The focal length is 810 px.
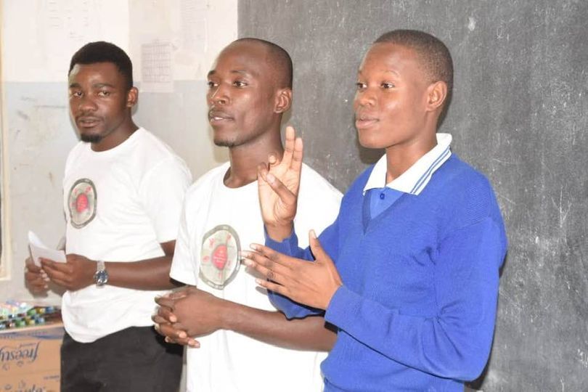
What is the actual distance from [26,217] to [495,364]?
3654 millimetres

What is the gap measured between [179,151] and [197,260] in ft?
6.77

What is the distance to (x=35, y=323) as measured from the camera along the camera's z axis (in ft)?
14.4

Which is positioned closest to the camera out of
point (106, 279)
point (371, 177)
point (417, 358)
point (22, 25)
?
point (417, 358)

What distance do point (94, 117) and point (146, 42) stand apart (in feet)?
4.89

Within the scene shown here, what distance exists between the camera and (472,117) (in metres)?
2.21

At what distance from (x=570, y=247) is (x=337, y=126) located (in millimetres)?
1278

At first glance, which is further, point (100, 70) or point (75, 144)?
point (75, 144)

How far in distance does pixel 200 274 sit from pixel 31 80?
311cm

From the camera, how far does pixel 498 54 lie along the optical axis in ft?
6.90

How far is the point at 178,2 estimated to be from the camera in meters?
4.40

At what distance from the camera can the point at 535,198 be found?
199 cm

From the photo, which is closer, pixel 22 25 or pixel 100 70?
pixel 100 70

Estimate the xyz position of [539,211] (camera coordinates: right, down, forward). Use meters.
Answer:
(0.60, 0.04, 1.98)

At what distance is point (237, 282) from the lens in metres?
2.31

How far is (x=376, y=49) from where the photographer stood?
1.84m

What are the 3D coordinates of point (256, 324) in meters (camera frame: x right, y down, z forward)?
(-0.10, 0.34, 2.16)

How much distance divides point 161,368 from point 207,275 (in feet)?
3.15

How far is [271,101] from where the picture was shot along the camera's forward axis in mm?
2475

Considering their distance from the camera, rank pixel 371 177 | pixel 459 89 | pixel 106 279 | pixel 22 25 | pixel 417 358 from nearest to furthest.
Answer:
pixel 417 358 < pixel 371 177 < pixel 459 89 < pixel 106 279 < pixel 22 25

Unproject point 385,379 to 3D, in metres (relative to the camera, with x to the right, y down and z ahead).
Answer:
(0.19, 0.38, 1.71)

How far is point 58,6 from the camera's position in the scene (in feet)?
16.6

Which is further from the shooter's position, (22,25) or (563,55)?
(22,25)
